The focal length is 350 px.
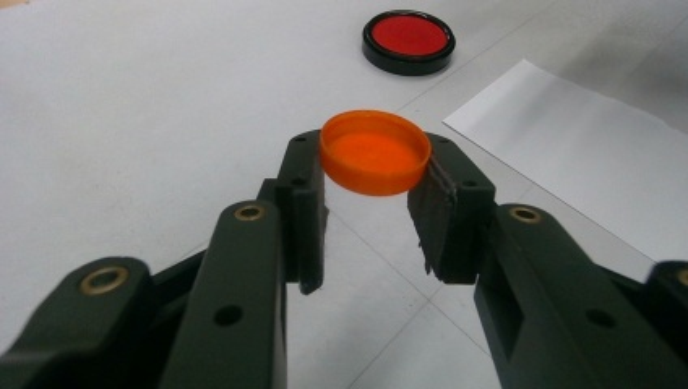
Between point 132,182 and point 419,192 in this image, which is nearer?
point 419,192

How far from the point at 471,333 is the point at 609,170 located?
5.39 inches

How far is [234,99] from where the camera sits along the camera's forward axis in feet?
0.745

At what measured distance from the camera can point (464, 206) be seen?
8.4 centimetres

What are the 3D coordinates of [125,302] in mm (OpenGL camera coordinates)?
(-34, -17, -55)

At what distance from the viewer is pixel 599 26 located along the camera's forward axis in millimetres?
299

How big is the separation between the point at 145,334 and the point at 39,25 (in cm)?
32.7

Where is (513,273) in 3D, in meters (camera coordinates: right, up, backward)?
(0.033, -0.016, -0.068)

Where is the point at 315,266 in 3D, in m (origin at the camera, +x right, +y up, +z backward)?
(-0.007, -0.018, -0.086)

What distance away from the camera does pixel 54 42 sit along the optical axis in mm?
255

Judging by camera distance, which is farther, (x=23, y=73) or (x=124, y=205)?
(x=23, y=73)

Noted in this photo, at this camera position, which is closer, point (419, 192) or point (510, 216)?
point (510, 216)

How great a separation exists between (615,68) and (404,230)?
227mm

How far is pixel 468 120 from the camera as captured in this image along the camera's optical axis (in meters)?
0.224

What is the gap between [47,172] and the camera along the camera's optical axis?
186 millimetres

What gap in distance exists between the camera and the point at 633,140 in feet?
0.718

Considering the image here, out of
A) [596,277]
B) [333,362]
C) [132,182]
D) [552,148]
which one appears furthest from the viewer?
[552,148]

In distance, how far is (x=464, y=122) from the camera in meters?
0.223

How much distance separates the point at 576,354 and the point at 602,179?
7.59 inches

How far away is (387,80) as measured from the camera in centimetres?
24.5

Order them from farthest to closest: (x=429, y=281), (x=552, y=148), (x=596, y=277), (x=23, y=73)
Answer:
(x=23, y=73) → (x=552, y=148) → (x=429, y=281) → (x=596, y=277)

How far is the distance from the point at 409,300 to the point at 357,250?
0.107ft

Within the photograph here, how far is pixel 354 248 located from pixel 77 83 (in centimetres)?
21.6
